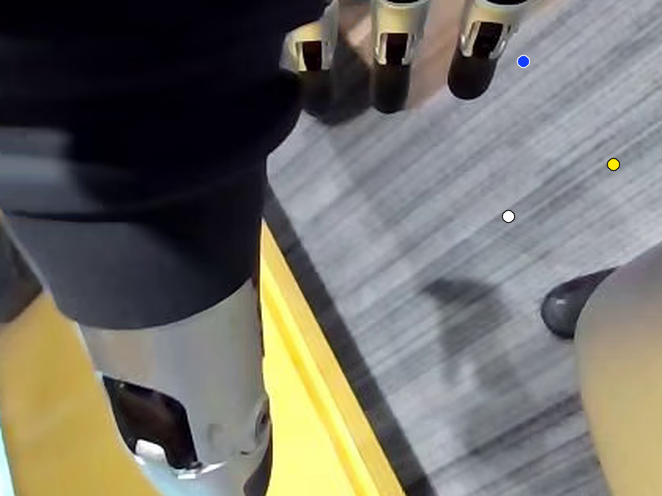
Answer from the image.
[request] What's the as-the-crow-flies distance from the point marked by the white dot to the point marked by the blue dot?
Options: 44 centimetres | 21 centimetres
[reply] 21 centimetres
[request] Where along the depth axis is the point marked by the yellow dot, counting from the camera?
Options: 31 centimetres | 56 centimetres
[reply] 56 centimetres
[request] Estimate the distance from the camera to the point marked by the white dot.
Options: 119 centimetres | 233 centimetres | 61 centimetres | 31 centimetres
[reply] 61 centimetres
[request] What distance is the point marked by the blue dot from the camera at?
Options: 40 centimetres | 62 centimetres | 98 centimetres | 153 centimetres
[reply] 62 centimetres
